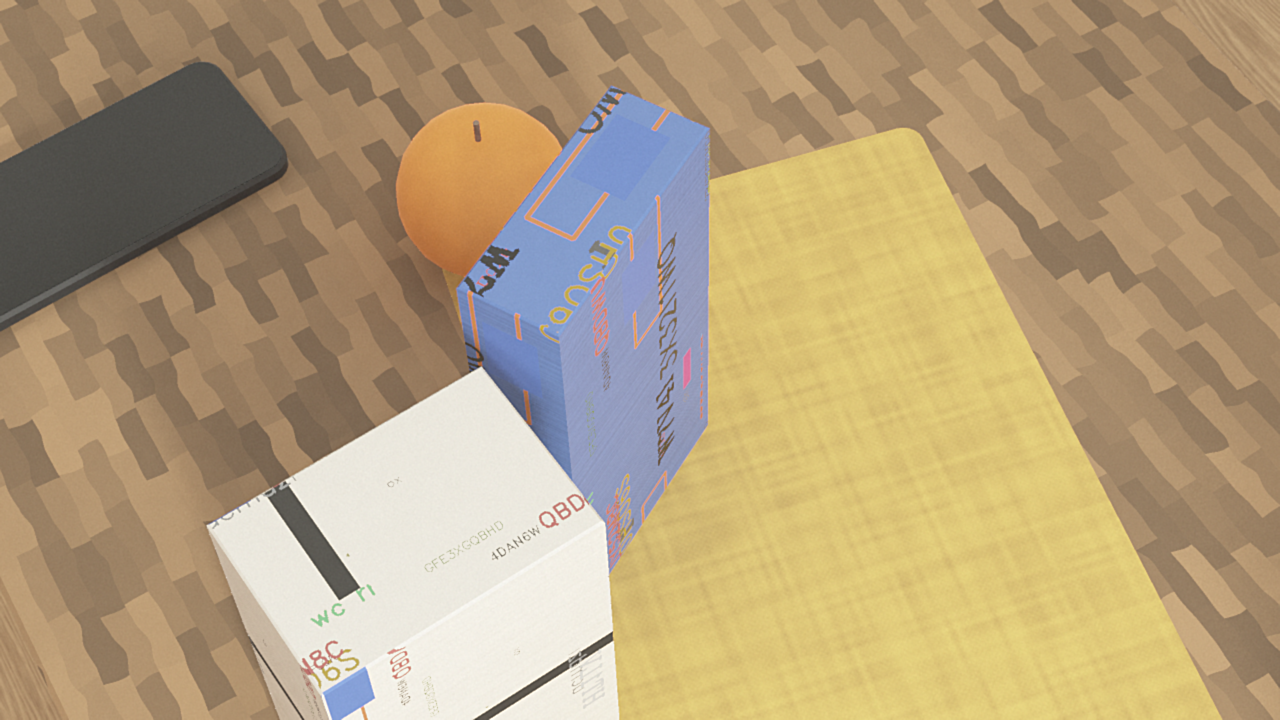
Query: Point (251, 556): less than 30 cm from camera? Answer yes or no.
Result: No
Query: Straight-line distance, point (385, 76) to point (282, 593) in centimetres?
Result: 37.6 cm
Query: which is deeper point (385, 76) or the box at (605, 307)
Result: Point (385, 76)
